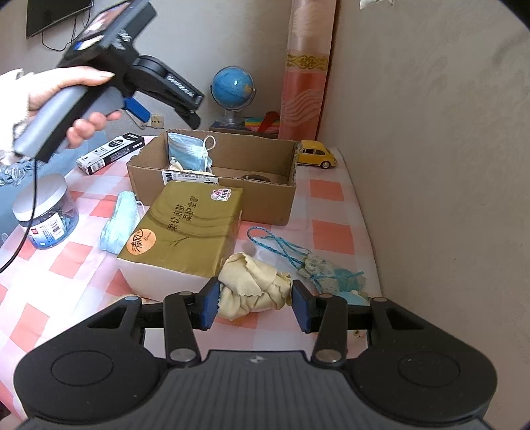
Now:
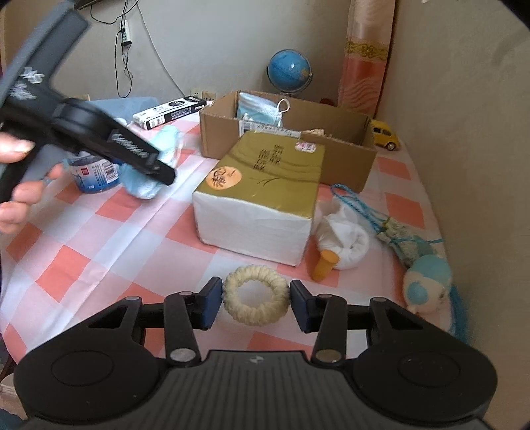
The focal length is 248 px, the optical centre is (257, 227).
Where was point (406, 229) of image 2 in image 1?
[325, 263]
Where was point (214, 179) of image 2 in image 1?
[133, 243]
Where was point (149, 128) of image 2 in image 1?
[91, 173]
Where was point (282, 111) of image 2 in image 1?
[207, 149]
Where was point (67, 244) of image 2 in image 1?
[29, 302]
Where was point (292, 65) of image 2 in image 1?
[235, 82]
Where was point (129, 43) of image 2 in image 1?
hidden
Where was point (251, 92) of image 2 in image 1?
[179, 131]
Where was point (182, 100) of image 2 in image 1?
[121, 138]
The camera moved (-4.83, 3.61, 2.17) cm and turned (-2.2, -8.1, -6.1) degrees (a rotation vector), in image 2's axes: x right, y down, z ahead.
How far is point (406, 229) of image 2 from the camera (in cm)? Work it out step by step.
Match in image 1: (325, 263)
Lens distortion: too large to triangulate
Estimated depth ≈ 21.7 cm
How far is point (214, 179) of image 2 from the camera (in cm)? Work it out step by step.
Match in image 1: (133, 243)
Lens distortion: too large to triangulate
Estimated depth ≈ 19.8 cm
